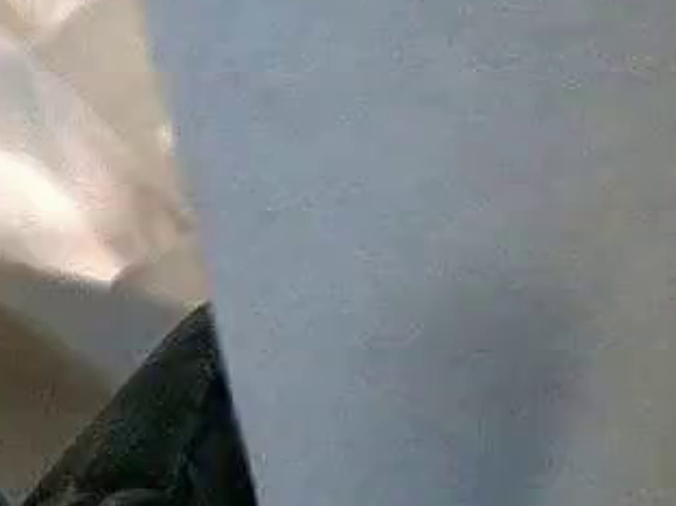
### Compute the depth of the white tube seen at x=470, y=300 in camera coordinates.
I'd estimate 0.060 m.

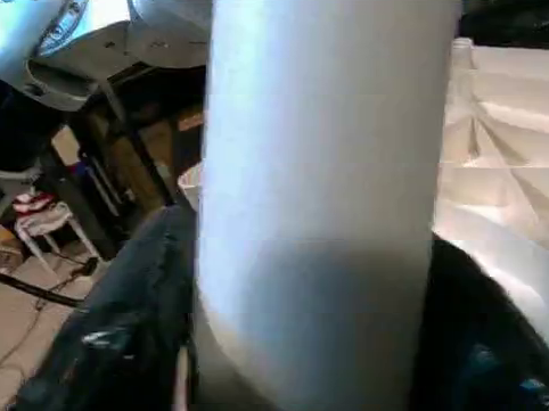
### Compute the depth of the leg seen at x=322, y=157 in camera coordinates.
I'd estimate 0.068 m.

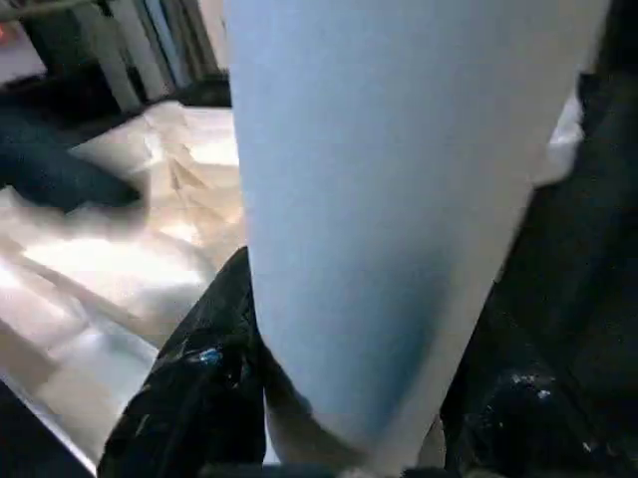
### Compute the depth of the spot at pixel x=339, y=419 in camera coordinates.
I'd estimate 0.073 m.

